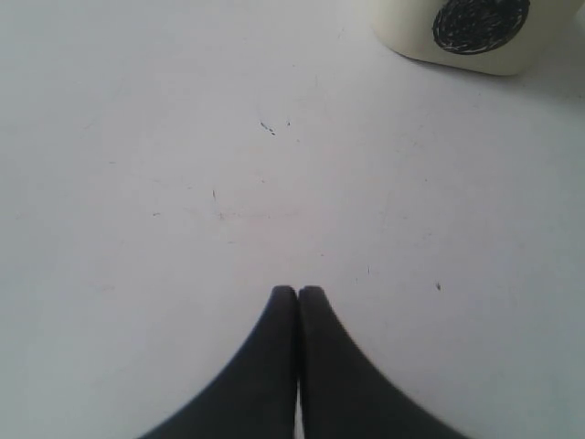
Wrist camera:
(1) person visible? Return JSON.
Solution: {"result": false}
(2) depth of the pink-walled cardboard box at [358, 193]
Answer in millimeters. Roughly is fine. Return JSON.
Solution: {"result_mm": null}
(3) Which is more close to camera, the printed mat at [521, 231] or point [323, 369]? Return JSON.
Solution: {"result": null}
